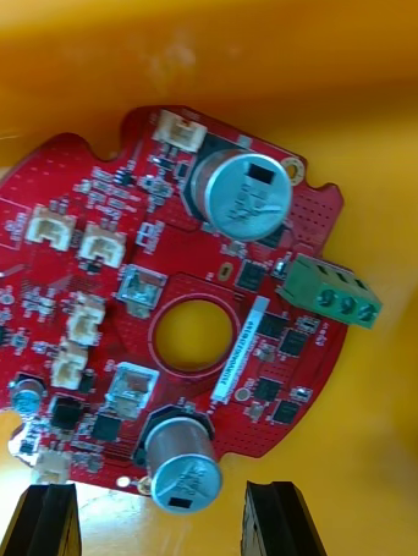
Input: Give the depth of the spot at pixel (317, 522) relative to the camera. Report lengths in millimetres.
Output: 138
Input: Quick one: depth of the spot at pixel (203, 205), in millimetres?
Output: 88
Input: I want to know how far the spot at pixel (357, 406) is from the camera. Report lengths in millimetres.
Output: 129
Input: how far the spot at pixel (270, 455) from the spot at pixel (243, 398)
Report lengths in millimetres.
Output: 22
